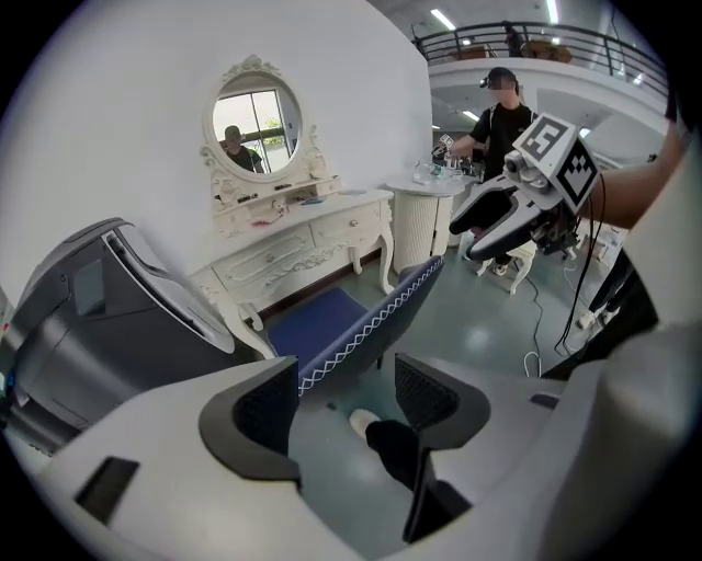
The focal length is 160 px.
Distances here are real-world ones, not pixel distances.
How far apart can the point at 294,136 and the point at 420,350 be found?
4.831 feet

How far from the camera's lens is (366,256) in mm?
1573

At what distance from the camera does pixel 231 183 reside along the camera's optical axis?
654 millimetres

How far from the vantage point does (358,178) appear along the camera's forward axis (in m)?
1.106

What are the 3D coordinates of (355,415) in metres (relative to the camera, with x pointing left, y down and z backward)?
(-0.024, 0.653, -0.653)

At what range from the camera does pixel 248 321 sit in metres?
1.088

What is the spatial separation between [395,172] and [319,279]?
1.165m

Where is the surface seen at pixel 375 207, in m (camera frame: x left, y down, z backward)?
(-0.124, -0.357, -0.786)

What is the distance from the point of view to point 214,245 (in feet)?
1.723

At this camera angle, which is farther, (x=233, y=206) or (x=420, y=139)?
(x=420, y=139)

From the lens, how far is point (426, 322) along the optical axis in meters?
1.073

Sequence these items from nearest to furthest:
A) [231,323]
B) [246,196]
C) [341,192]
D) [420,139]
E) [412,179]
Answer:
[231,323], [246,196], [341,192], [412,179], [420,139]

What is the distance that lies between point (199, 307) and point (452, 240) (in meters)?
2.287

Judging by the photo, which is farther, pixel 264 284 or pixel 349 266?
pixel 349 266

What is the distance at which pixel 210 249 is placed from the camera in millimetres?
510

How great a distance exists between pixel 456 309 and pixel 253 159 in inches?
63.85

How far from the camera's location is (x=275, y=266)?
0.621m
